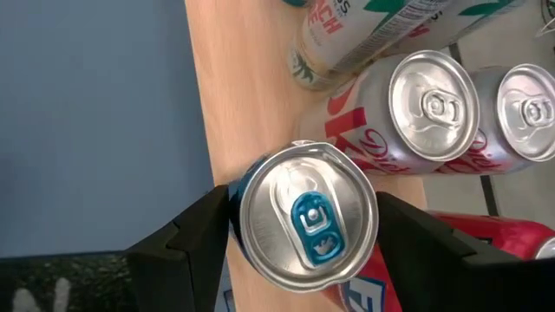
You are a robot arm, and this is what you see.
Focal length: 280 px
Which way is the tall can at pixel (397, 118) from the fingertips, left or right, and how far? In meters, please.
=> 0.043 meters right.
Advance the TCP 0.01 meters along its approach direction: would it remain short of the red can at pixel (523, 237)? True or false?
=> True.
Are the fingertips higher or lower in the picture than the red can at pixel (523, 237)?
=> Higher.
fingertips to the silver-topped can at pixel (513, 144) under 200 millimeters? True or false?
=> True.
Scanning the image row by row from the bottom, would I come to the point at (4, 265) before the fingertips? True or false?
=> True.
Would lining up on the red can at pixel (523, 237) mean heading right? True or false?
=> True.
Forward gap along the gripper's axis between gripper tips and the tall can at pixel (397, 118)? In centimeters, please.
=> 3.0 centimeters.
